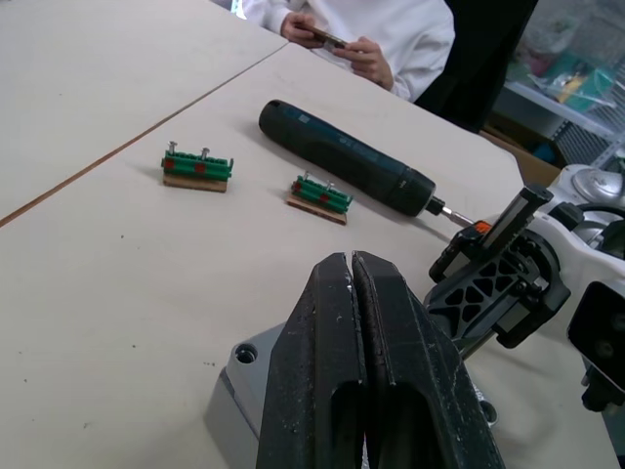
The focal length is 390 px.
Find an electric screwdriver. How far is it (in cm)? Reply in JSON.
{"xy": [395, 185], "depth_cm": 33.3}
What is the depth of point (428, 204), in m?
0.343
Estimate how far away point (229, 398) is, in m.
0.176
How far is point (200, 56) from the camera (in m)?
0.424
